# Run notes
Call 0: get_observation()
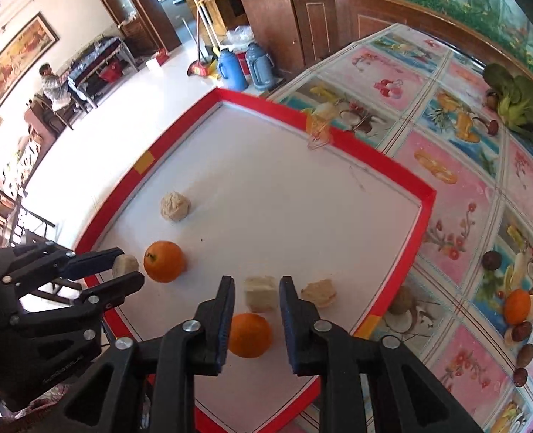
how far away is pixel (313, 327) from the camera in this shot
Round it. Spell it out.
Eight centimetres
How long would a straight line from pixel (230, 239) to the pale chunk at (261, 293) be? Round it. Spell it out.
Six centimetres
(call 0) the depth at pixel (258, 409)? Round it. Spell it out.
Thirteen centimetres
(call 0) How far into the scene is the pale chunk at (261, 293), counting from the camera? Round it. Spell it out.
Fifteen centimetres
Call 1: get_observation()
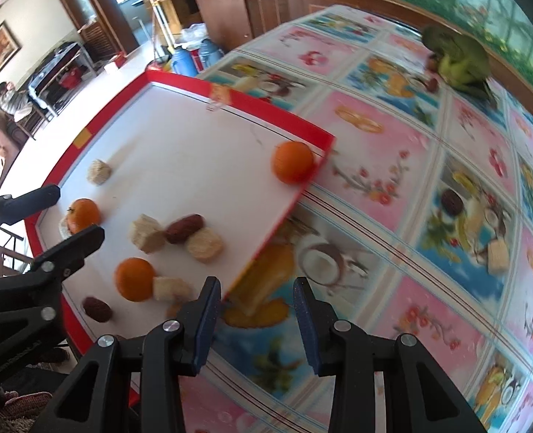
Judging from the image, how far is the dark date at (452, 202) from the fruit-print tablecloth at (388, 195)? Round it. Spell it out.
Seven centimetres
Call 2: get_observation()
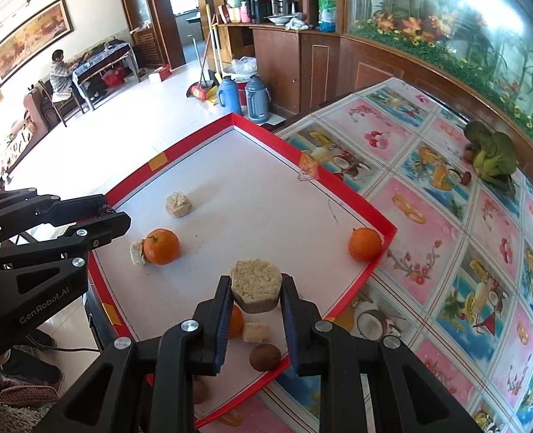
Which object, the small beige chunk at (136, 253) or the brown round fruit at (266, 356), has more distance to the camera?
The small beige chunk
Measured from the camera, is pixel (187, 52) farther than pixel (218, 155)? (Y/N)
Y
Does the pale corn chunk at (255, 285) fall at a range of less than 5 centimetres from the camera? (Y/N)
N
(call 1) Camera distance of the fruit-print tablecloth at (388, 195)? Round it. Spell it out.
Seventeen centimetres
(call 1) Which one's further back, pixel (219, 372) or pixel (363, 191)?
Pixel (363, 191)
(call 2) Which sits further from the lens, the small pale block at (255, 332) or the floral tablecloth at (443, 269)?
The floral tablecloth
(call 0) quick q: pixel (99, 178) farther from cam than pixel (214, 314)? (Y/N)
Y
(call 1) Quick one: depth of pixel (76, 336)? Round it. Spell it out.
Twelve centimetres
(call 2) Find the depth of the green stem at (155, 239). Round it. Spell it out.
Nineteen centimetres
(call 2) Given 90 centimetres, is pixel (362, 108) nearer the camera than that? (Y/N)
Y
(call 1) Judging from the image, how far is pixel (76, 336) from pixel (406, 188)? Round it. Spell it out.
Thirty-one centimetres
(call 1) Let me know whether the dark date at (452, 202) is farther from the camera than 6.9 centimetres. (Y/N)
Y
